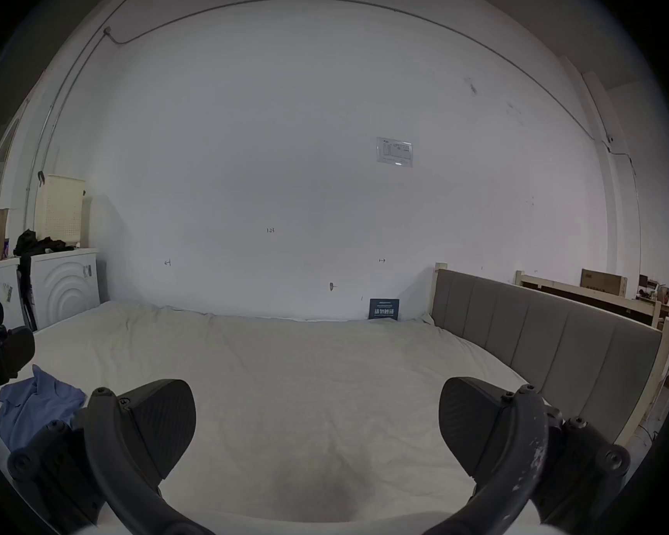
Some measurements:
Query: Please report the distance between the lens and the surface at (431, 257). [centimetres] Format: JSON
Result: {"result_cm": 123.9}
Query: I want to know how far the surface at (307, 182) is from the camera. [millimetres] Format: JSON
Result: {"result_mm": 1115}
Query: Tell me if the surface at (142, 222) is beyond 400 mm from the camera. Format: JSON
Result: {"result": true}
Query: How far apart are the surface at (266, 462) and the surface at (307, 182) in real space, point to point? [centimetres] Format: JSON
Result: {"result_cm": 116.3}
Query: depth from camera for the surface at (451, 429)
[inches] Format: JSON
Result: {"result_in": 2.7}
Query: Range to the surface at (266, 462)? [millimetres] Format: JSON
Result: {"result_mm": 287}
